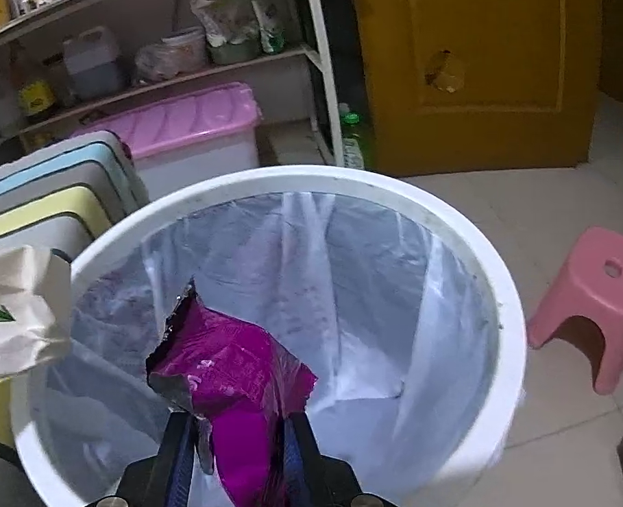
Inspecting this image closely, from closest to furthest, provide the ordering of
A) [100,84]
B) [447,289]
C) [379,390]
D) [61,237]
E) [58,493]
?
[58,493] < [447,289] < [61,237] < [379,390] < [100,84]

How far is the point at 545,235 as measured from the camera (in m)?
1.020

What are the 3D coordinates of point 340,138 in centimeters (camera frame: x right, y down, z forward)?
(7.8, -28.5, 102.8)

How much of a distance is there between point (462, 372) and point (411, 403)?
0.065 m

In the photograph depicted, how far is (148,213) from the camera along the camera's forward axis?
257mm

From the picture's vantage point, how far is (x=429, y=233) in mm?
230

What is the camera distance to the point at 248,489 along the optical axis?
9.3 centimetres

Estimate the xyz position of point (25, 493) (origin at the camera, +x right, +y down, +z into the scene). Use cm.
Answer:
(-13.0, 10.9, 13.8)

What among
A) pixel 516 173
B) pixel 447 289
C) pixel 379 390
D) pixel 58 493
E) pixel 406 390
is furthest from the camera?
pixel 516 173

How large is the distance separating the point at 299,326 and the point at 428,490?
0.211m

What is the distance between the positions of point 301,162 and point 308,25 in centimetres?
45.6

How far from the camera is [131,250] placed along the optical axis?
0.252 metres

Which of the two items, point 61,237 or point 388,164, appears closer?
point 61,237

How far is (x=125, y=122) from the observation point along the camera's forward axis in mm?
1045

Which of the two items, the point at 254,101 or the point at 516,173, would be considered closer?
the point at 254,101

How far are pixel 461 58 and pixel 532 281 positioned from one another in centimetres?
61.4

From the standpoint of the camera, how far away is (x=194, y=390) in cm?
9.3

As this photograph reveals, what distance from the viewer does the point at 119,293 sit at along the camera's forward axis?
9.78 inches

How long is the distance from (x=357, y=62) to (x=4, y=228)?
3.366ft

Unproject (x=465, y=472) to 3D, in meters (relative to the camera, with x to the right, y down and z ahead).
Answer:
(0.052, 0.065, 0.114)

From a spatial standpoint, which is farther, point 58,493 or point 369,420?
point 369,420

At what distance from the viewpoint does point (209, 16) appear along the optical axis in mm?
978

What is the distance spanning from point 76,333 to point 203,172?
0.774 meters
